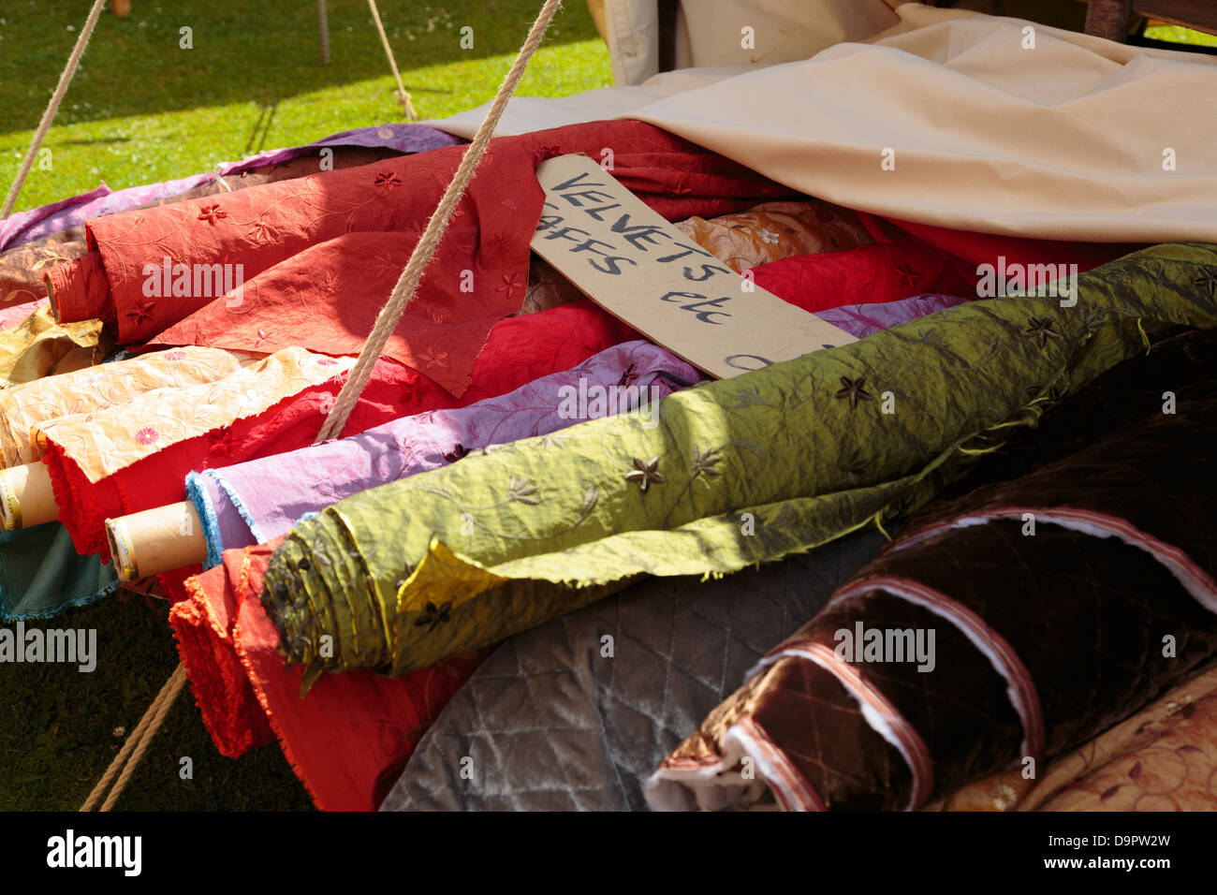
How far is the rope seen at (137,741) from where the picture was taken? Tell me briefly.

Roughly 4.5 feet from the viewpoint.

distance camera the purple fabric roll seen at (424,444)
Answer in a sentence.

The depth is 4.4 feet.

What's the distance to the red fabric roll seen at (373,242) from the camera position? Tell me briefly.

5.4 feet from the camera.

How far is the cardboard fabric tube seen at (156,541) from me, looking through this camera? Answer in a sentence.

It's 4.0 feet away.

What's the distance to the spot at pixel (457,726) from the camera position? Tell me briefly.

3.8 feet or so.

What depth does the camera see the spot at pixel (1122,223) at? Tell me briefly.

Somewhere near 5.2 feet.

